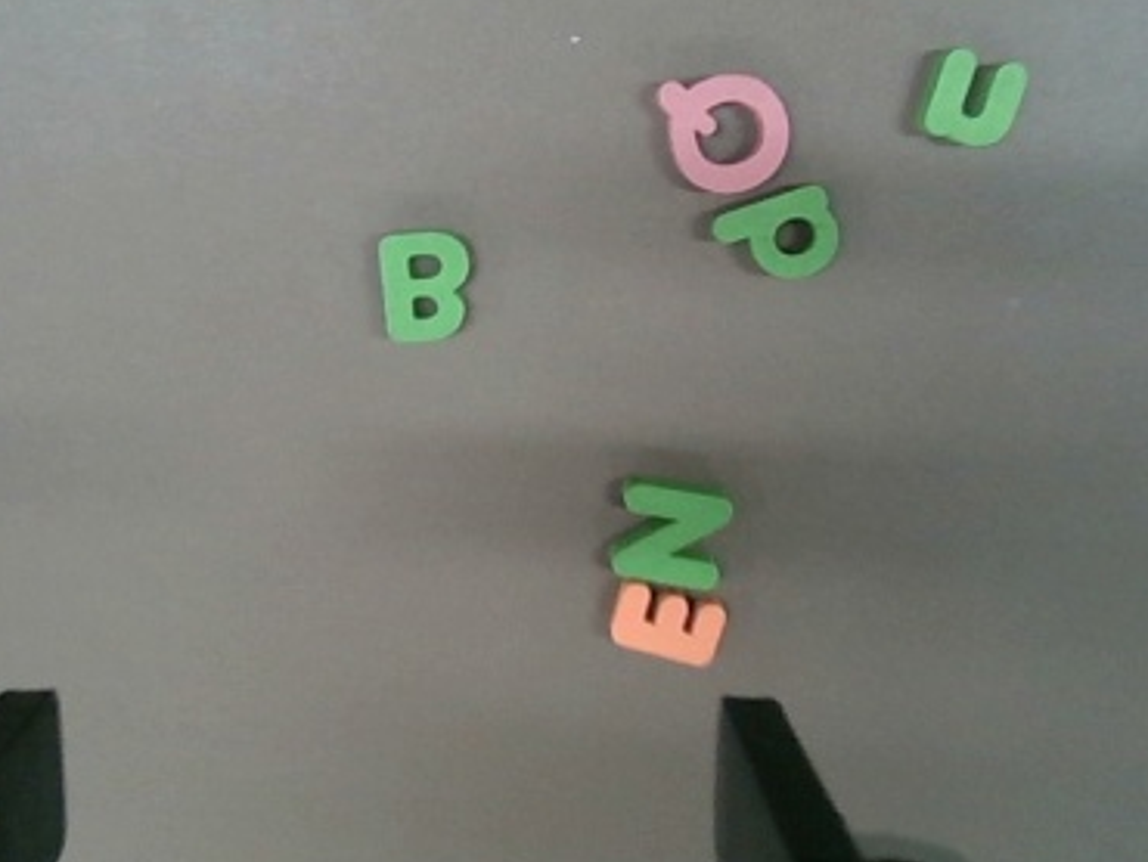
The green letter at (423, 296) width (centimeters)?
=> 2
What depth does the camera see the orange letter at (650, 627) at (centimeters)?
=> 36
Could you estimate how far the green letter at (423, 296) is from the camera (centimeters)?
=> 35
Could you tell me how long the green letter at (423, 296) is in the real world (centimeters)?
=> 3
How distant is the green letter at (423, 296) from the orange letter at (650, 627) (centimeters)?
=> 12
